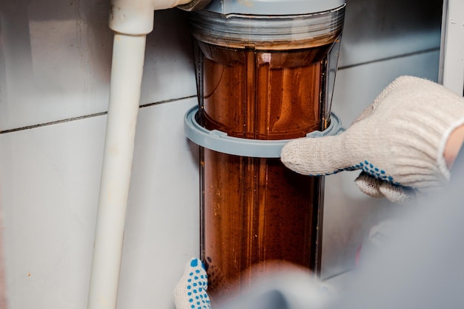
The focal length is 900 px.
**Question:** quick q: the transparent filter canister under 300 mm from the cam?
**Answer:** No.

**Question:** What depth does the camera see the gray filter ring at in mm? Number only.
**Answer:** 681

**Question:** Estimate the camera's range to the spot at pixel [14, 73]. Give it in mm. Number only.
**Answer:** 680

